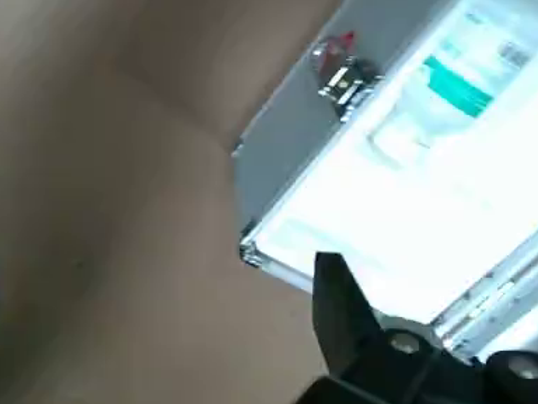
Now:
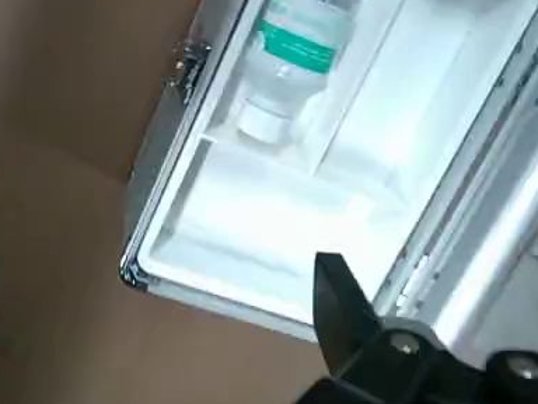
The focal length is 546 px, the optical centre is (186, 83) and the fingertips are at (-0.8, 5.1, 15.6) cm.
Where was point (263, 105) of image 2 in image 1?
[407, 130]
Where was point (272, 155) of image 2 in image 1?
[404, 175]
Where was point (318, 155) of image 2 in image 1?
[445, 183]
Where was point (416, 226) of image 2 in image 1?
[509, 256]
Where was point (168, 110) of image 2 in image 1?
[302, 105]
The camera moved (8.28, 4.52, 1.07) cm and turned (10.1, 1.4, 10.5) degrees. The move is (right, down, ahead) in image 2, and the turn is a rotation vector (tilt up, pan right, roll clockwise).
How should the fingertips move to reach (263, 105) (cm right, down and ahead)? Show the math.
Match in image 1: (407, 130)
Lens distortion: small
With the camera's turn undone = (407, 130) rotated by (-10.1, -1.4, -10.5) degrees = (411, 187)
Disparity in x = 411 − 263 = 148 px
Pixels from centre = 411 − 186 = 225 px
Depth = (focal length × move right − pixels from centre × move ahead) ÷ disparity = (546 × 8.28 − 225 × 1.07) ÷ 148 = (4520.88 − 240.75) ÷ 148 = 4280.13 ÷ 148 = 28.9 cm
Right of the camera = (x − centre x) × depth ÷ focal length = (263 − 186) × 28.9 ÷ 546 = 4.1 cm
Down from the camera = (y − centre y) × depth ÷ focal length = (105 − 83) × 28.9 ÷ 546 = 1.2 cm
Offset = (right, down, depth) − fingertips = (4.1, 1.2, 28.9) − (-0.8, 5.1, 15.6) = (4.9, -3.9, 13.3) cm
If I closed now, would that point be between the fingertips? no
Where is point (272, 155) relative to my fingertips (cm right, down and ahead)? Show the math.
Match in image 1: (404, 175)
Lens distortion: small
With the camera's turn undone = (404, 175) rotated by (-10.1, -1.4, -10.5) degrees = (419, 234)
Disparity in x = 419 − 272 = 147 px
Pixels from centre = 419 − 186 = 233 px
Depth = (focal length × move right − pixels from centre × move ahead) ÷ disparity = (546 × 8.28 − 233 × 1.07) ÷ 147 = (4520.88 − 249.31) ÷ 147 = 4271.57 ÷ 147 = 29.1 cm
Right of the camera = (x − centre x) × depth ÷ focal length = (272 − 186) × 29.1 ÷ 546 = 4.6 cm
Down from the camera = (y − centre y) × depth ÷ focal length = (155 − 83) × 29.1 ÷ 546 = 3.8 cm
Offset = (right, down, depth) − fingertips = (4.6, 3.8, 29.1) − (-0.8, 5.1, 15.6) = (5.4, -1.3, 13.5) cm
If I closed now, would that point be between the fingertips? no
